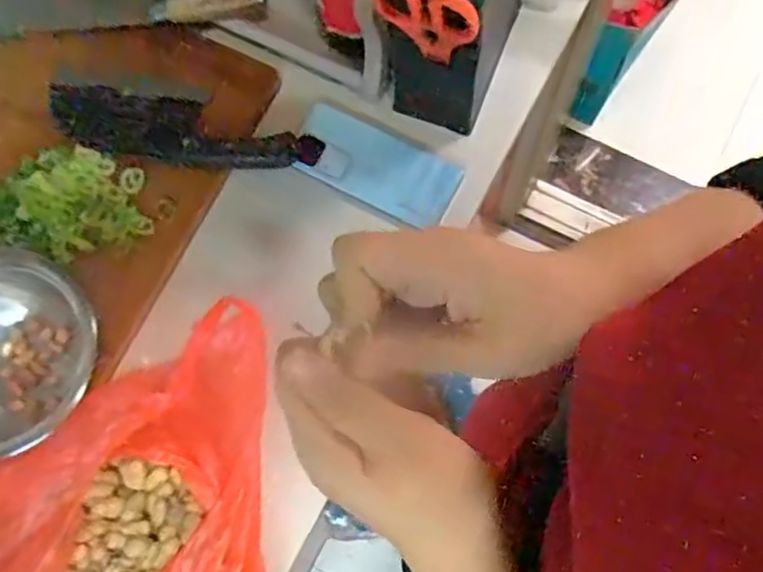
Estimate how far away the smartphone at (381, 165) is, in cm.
63.6
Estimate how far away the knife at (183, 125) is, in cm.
62.5
